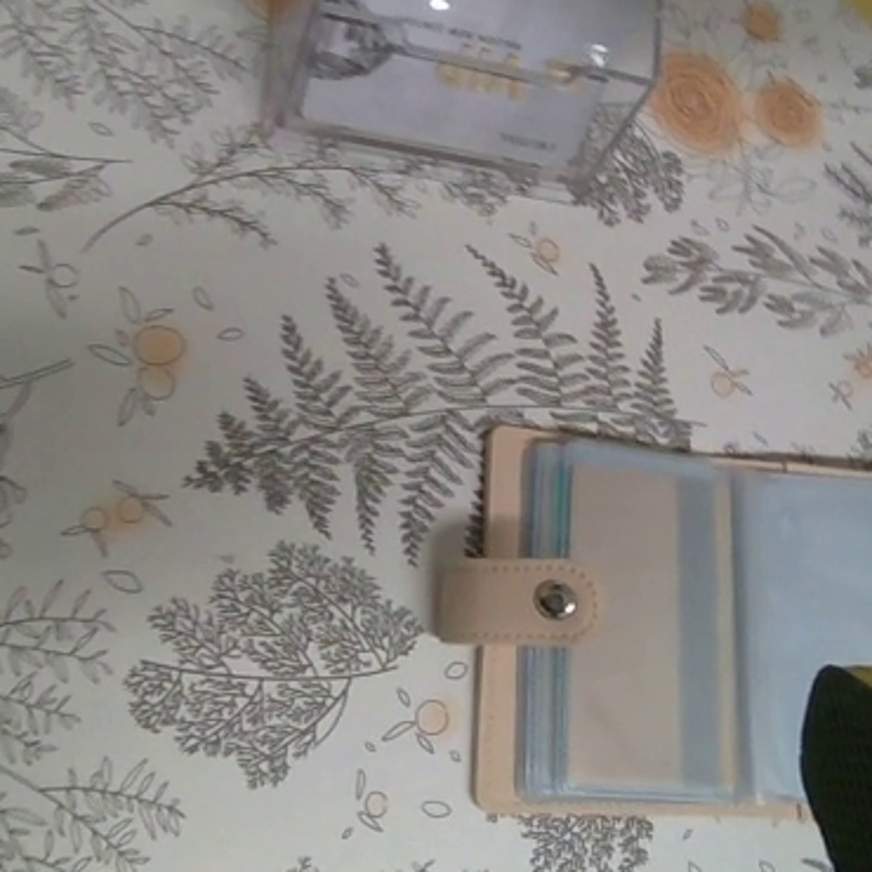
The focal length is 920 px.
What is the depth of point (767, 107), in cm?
33.7
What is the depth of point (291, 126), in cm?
26.3
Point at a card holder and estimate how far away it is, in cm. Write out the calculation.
Position in the image: (656, 705)
Opposite edges: (698, 813), (703, 459)
Span in pixels = sqrt((703 - 698)^2 + (813 - 459)^2) = 354 px
Actual span: about 9.8 cm
Depth = focal length * actual span / span in pixels = 920 * 9.8 / 354 = 25.5 cm
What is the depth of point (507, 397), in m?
0.273
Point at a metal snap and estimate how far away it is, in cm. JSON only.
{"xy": [552, 599], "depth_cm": 23.2}
